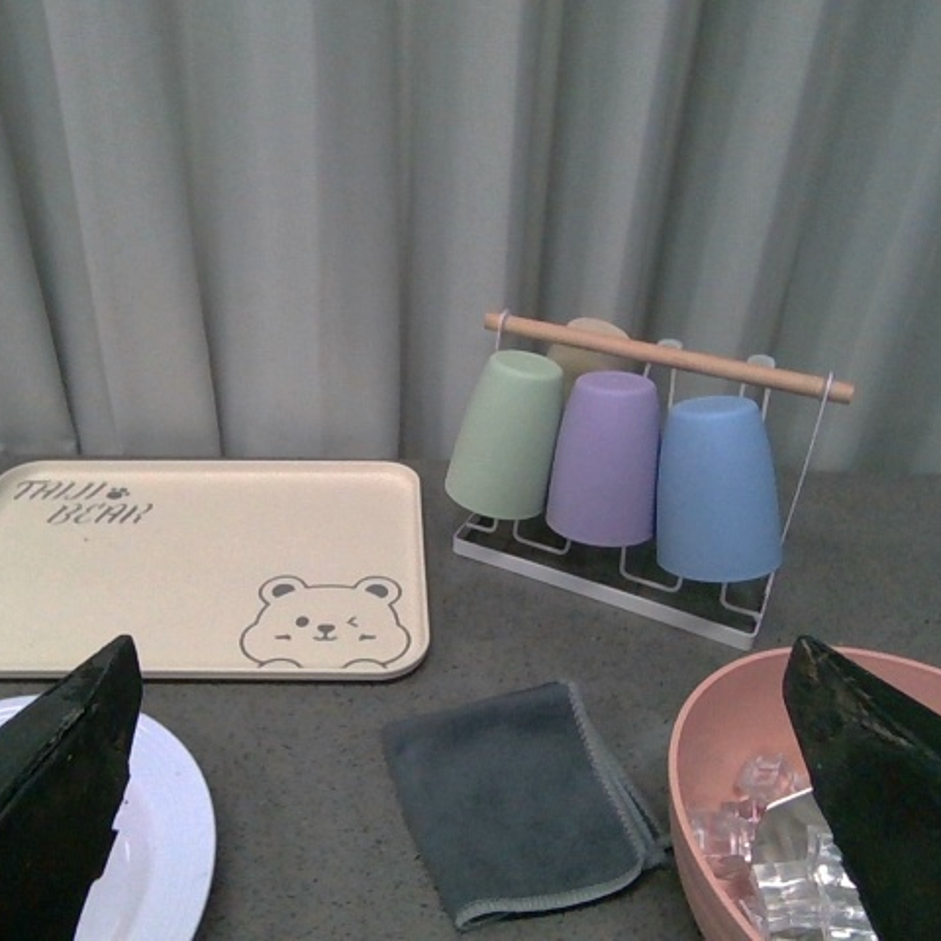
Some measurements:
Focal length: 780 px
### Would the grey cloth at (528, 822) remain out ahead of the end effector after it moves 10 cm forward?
yes

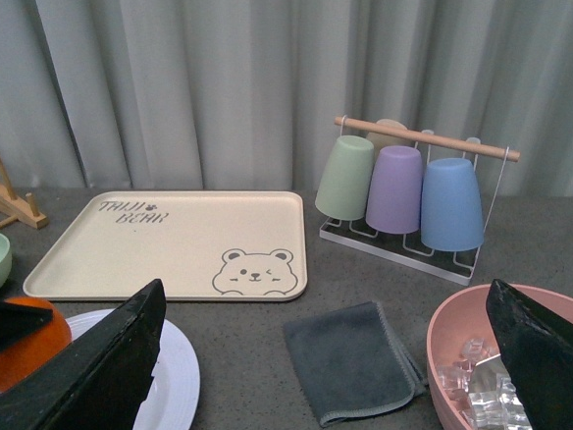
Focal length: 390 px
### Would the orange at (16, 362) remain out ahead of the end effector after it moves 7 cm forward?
yes

